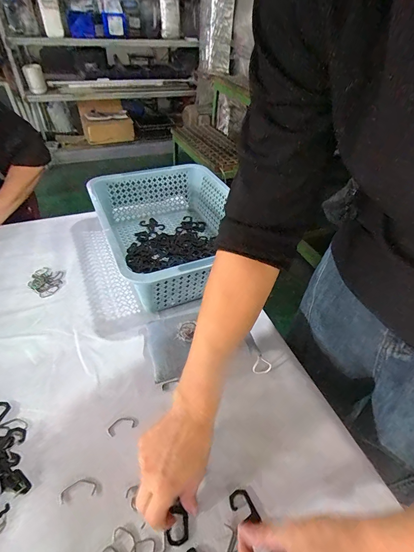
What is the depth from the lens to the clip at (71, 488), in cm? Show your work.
Edges: (58, 496), (98, 485)
Physical span parallel to the image plane ≈ 4.7 cm
Span in pixels = √((98 - 58)² + (496 - 485)²) = 41 px
Focal length ≈ 290 px
Depth = focal length · physical span / span in pixels = 290 · 4.7 / 41 = 33.2 cm
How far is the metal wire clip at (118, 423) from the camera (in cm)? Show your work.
Edges: (106, 432), (137, 419)
Physical span parallel to the image plane ≈ 4.4 cm
Span in pixels = √((137 - 106)² + (432 - 419)²) = 34 px
Depth = focal length · physical span / span in pixels = 290 · 4.4 / 34 = 37.5 cm
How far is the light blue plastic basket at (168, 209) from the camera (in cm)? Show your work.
Edges: (157, 168), (157, 311)
Physical span parallel to the image plane ≈ 31.1 cm
Span in pixels = 311 - 168 = 143 px
Depth = focal length · physical span / span in pixels = 290 · 31.1 / 143 = 63.1 cm
